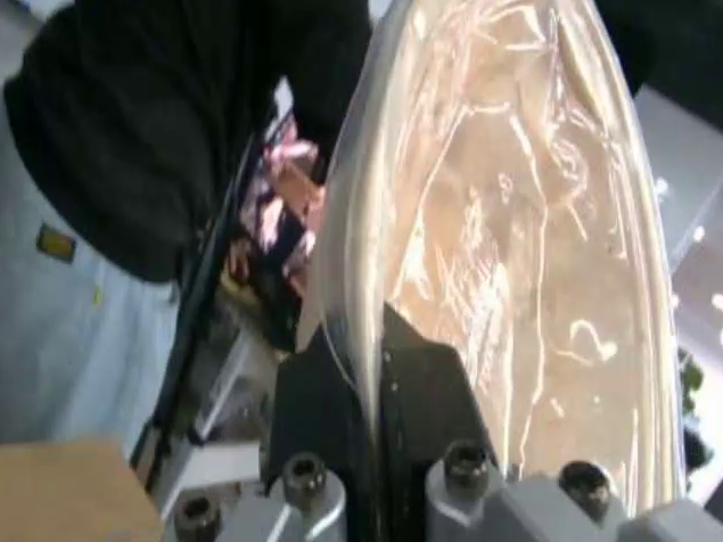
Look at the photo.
The vector from the spot at (x=189, y=255) to the bowl seen at (x=507, y=221) has a length of 29 inches.
Relative to the camera, the spot at (x=237, y=350) sits at a depth of 59 inches.
The distance from the camera to the bowl seen at (x=507, y=221) is 8 inches.
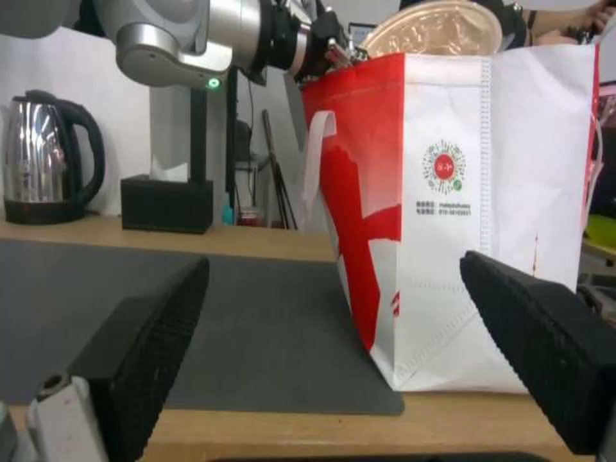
The vector from the spot at (x=133, y=235) to the bag seen at (x=450, y=128) has a length of 28 inches.
Relative to the camera, the bag seen at (x=450, y=128) sits at a depth of 13 inches.
The distance from the camera to the spot at (x=15, y=83) is 32 inches.
